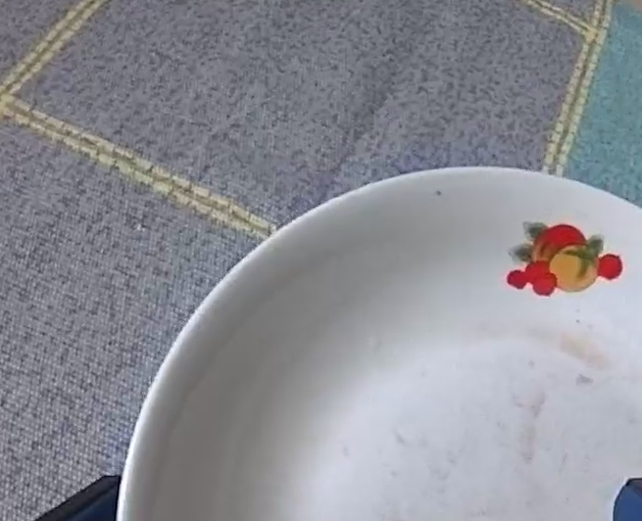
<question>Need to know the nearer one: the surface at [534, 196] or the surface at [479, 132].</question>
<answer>The surface at [534, 196]</answer>
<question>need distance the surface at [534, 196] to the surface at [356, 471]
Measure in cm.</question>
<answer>7.5cm</answer>
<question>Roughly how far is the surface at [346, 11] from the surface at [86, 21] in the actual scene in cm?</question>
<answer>8.4cm</answer>
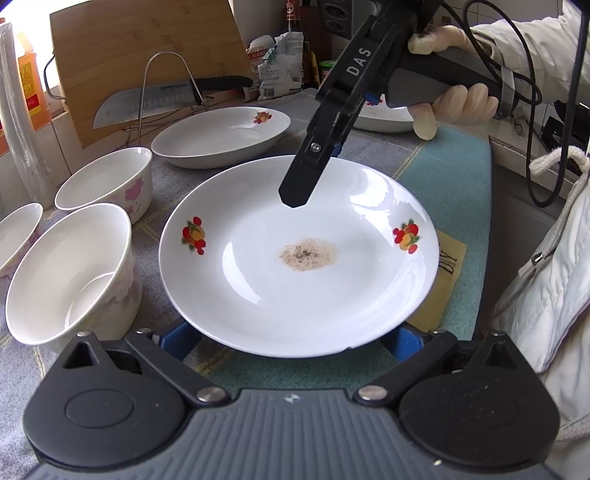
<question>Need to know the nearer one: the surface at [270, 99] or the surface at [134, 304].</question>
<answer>The surface at [134, 304]</answer>
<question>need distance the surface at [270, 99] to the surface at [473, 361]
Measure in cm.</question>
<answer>58.2cm</answer>
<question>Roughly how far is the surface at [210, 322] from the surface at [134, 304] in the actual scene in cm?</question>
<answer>5.1cm</answer>
